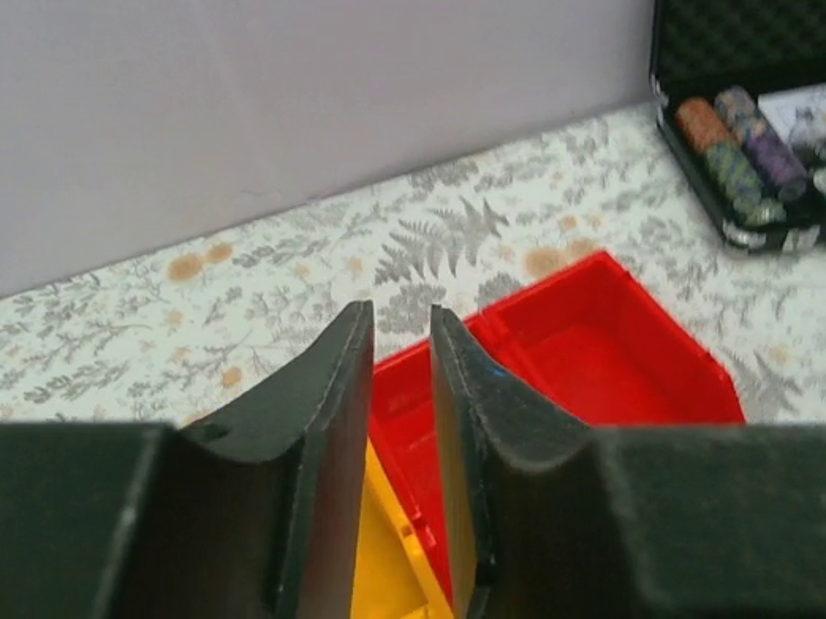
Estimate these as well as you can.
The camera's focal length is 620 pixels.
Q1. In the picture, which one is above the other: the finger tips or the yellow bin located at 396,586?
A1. The finger tips

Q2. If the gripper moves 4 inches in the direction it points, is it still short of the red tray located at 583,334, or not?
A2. Yes

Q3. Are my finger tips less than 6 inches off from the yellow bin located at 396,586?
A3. No

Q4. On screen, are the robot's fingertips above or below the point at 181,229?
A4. Below

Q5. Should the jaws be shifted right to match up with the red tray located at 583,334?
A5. Yes

